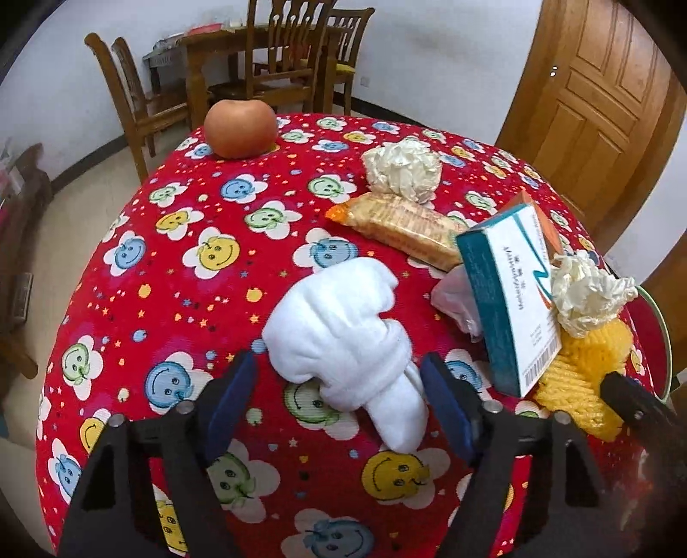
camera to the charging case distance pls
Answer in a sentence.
I'd need a view that shows the charging case, and this one doesn't.

